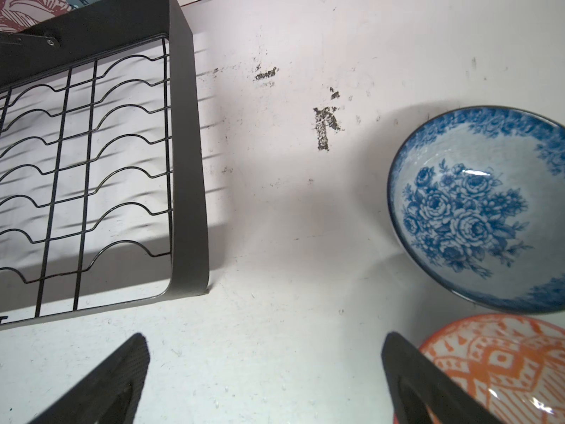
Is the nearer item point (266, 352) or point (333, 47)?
point (266, 352)

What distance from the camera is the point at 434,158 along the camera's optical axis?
0.189m

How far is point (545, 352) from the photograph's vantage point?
140mm

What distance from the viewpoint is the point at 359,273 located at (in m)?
0.197

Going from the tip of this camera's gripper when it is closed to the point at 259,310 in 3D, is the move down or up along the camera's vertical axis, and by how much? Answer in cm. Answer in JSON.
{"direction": "down", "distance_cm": 2.7}

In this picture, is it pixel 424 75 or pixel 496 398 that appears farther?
pixel 424 75

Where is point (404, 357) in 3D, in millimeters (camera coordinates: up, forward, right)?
(-45, 82, 40)

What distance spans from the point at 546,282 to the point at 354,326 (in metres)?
0.113

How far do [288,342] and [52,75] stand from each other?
0.393 meters

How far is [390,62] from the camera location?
24.8 centimetres

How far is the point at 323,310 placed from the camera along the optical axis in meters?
0.192

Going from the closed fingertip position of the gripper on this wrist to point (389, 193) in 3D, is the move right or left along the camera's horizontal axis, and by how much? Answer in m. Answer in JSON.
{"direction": "right", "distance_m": 0.074}

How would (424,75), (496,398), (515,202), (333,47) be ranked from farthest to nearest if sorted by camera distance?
(333,47), (424,75), (515,202), (496,398)

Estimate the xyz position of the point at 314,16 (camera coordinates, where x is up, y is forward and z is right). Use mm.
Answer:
(214, 279, 36)

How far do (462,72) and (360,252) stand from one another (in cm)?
19.0

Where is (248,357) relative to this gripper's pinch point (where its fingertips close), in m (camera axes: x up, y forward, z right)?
(-0.059, 0.094, -0.020)

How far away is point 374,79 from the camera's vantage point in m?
0.245

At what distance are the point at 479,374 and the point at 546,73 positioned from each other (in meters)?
0.245

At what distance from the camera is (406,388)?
0.083 meters

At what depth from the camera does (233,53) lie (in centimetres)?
27.9

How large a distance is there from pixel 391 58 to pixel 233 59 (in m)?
0.172

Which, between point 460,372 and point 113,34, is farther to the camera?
point 113,34

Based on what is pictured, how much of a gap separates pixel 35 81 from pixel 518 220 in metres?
0.507

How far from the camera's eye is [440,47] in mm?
246

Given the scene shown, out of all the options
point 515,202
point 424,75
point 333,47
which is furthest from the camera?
point 333,47

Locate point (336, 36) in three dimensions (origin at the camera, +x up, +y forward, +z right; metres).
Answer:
(0.183, 0.266, 0.059)

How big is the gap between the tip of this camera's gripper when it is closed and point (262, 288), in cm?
10.8
